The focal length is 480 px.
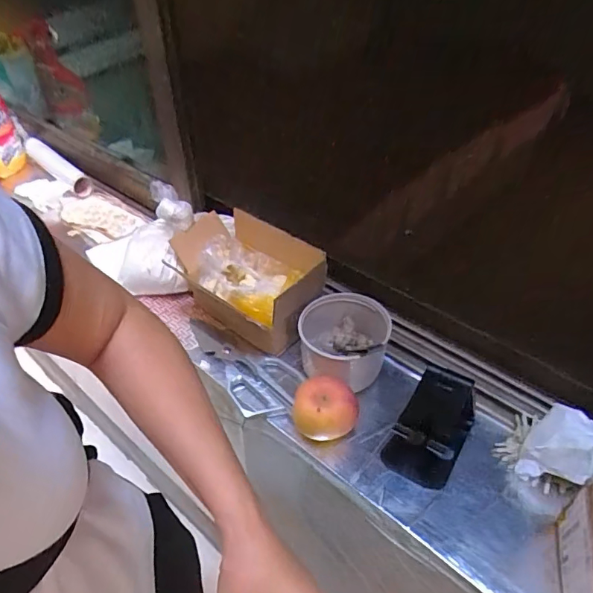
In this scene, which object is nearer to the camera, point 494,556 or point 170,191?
point 494,556

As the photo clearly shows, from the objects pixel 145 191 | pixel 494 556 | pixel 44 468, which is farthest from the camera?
pixel 145 191

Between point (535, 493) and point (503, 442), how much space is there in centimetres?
6.2

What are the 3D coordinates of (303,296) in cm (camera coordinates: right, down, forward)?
(0.5, 0.9, 63.6)

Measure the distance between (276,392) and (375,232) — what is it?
0.247 m

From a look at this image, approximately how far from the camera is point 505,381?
0.588 m

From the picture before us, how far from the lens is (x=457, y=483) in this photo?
51.7cm

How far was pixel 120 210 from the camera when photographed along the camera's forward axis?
0.911 meters

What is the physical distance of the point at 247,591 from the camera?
292 mm

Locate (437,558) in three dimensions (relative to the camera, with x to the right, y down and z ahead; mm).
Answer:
(141, 265, 455)

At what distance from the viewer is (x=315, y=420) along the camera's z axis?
52.8cm

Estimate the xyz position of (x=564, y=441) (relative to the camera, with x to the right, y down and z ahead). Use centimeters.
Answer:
(25.7, 14.8, 47.9)

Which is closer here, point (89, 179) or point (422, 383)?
point (422, 383)

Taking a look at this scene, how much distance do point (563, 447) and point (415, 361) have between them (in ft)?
0.660

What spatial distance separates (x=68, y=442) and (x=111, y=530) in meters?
0.162

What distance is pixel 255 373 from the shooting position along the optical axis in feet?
2.045

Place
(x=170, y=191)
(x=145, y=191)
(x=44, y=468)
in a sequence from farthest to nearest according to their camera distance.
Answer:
(x=145, y=191), (x=170, y=191), (x=44, y=468)

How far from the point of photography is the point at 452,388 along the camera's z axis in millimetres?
475

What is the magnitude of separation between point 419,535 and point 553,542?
0.442ft

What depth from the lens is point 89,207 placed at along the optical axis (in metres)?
0.934

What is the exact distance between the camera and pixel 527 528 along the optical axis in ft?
1.567

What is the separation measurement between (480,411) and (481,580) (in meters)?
0.196
